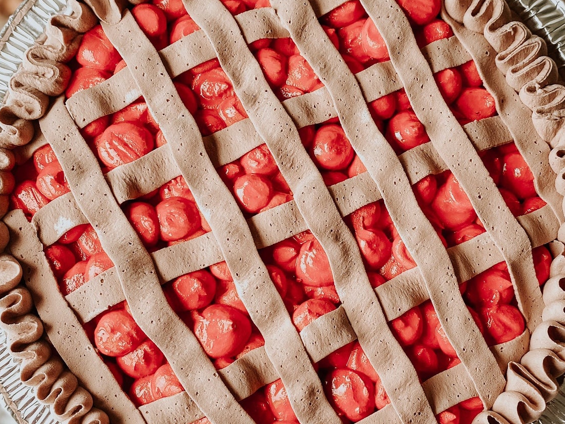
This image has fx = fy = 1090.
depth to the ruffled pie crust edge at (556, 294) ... 0.391 meters.
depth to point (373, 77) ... 0.394 meters.
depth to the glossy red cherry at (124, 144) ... 0.387 meters.
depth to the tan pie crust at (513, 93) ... 0.406 meters.
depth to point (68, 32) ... 0.398 meters.
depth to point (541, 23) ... 0.421 meters.
